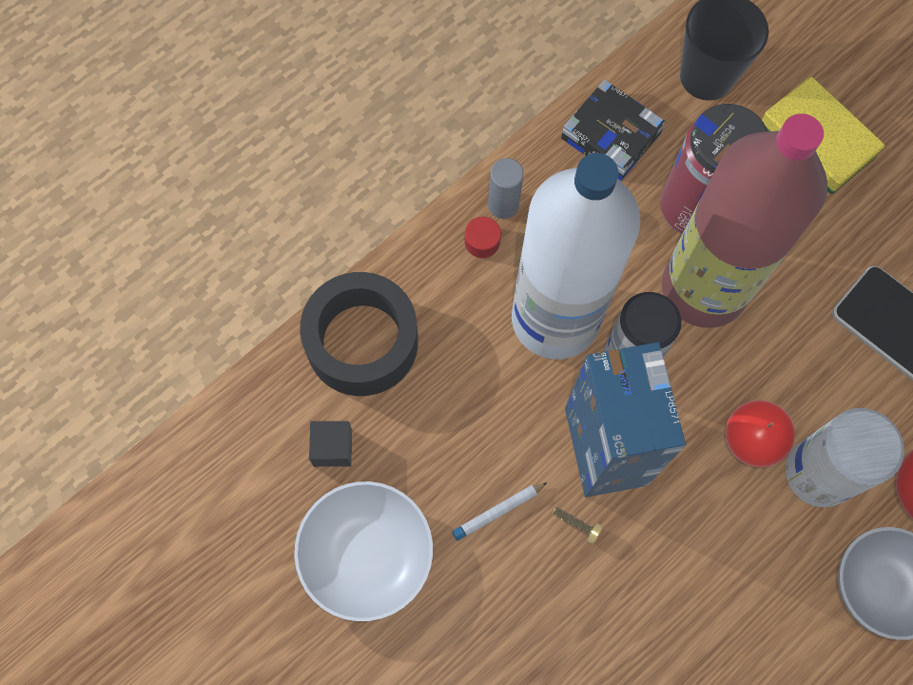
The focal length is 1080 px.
> Given the bottle located at (573, 257) and the box located at (612, 127), return the one farther from the camera.
box
> Has the sponge located at (840, 127) got more than 83 cm of space between it and the camera? Return a boolean.
true
> Work out how far point (679, 132) is from the camera's viewpoint. (Unit: centimeters) Roughly is fine. Just the number.
113
> Find the distance between the box located at (612, 127) and point (103, 169). (Unit: centimeters) Roughly is fine. Just the number.
117
> How far does point (890, 466) lie from the point of view of this shot? (Unit: centimeters) Roughly is fine. Just the number.
90
